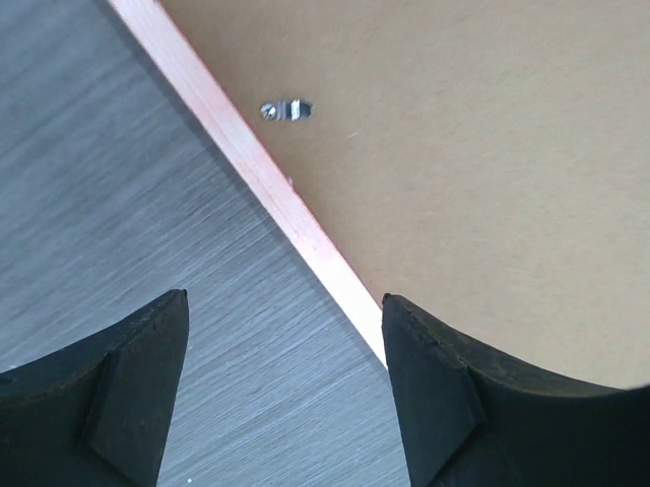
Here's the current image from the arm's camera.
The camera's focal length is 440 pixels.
Of the point at <419, 395> and the point at <3, 319>, nearest the camera position is the point at <419, 395>.
Between the point at <263, 347> and the point at <261, 156>, the one closer to the camera is the point at <261, 156>.
The point at <233, 319> and the point at <419, 395> sit about 15 cm from each other.
The distance between the lens and the point at <148, 209> is 21 cm.
Looking through the camera, the point at <194, 194> is about 21 cm away.
